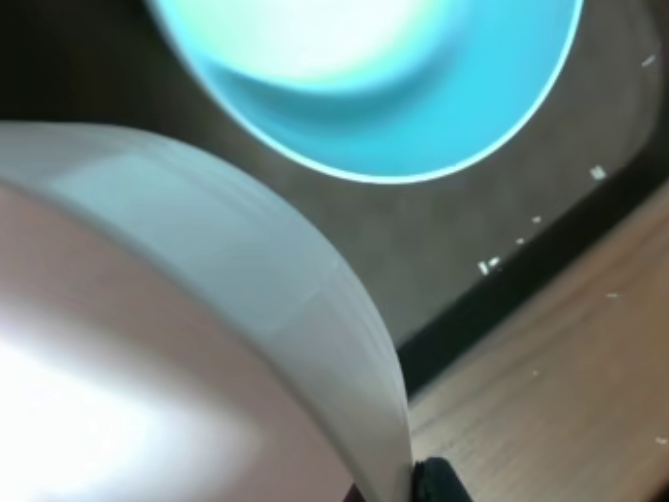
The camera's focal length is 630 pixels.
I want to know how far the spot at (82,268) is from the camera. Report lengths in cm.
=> Approx. 11.4 cm
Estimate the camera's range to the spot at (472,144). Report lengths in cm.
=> Approx. 17.0 cm
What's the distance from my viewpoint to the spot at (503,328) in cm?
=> Approx. 22.6 cm
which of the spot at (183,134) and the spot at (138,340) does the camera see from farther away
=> The spot at (183,134)
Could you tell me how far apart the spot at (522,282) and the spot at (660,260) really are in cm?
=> Approx. 8.1 cm
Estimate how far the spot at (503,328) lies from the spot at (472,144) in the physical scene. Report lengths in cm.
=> Approx. 8.4 cm
